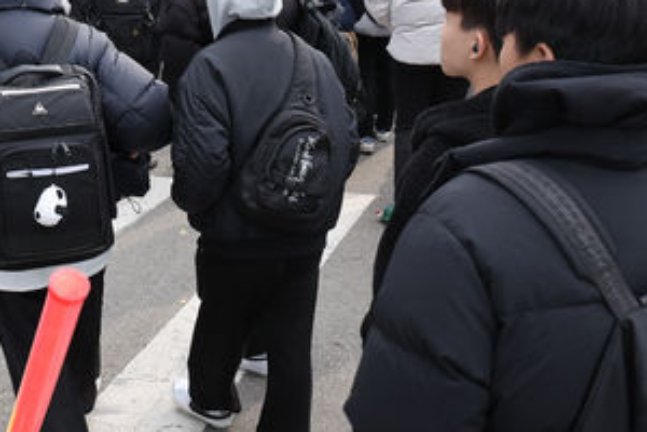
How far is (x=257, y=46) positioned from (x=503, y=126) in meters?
1.79

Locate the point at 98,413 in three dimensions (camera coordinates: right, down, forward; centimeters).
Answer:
(-98, 86, 435)

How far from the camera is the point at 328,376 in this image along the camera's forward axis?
4.68 m

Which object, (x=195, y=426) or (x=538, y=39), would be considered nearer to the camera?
(x=538, y=39)

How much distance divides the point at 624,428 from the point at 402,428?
36 cm

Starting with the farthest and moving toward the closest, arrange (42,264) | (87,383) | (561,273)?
(87,383), (42,264), (561,273)

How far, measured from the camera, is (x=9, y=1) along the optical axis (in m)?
3.30

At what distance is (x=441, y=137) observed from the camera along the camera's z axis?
7.20ft

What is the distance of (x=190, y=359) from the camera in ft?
13.6

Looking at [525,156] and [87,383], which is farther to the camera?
[87,383]

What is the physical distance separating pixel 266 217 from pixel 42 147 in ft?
2.63

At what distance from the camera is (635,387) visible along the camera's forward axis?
1.64 meters

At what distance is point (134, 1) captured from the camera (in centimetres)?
619

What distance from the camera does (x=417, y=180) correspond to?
213cm

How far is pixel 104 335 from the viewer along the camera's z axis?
503 centimetres

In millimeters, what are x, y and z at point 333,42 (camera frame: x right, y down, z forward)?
(39, -753, 4362)

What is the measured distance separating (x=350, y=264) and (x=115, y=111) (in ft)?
9.07

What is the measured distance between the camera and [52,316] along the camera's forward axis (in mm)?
1378

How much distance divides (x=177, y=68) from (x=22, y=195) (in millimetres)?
1754

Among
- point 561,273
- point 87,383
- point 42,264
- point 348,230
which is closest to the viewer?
point 561,273

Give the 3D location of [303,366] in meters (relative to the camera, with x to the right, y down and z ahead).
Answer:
(-0.08, 0.56, 3.77)

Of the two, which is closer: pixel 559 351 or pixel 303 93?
pixel 559 351

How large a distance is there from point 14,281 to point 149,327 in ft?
6.18
